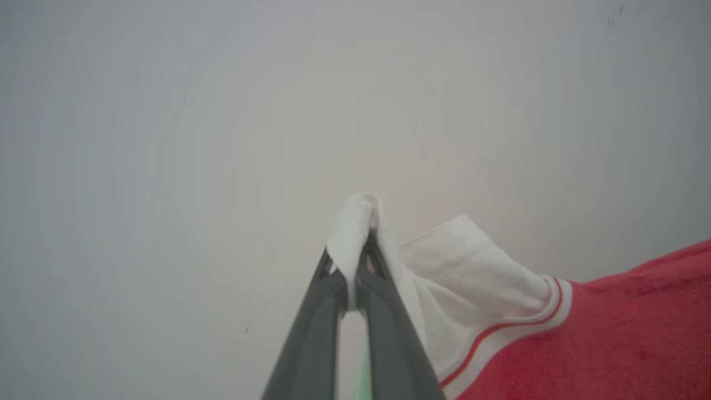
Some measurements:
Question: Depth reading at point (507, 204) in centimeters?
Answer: Roughly 33.9 cm

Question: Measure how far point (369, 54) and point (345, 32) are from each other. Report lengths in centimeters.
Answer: Roughly 3.7 cm

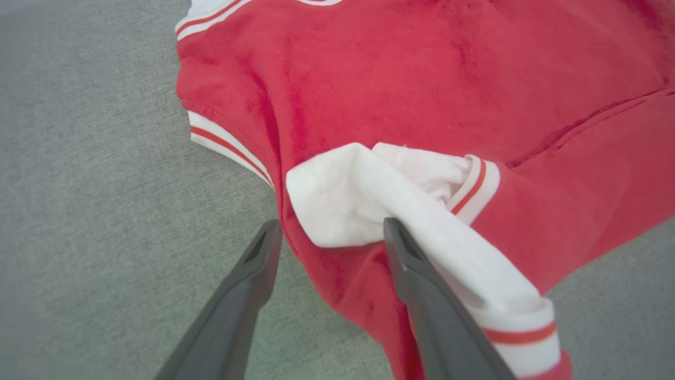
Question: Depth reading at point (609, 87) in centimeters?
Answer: Roughly 18.9 cm

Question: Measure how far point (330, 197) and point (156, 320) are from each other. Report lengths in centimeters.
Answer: Roughly 10.9 cm

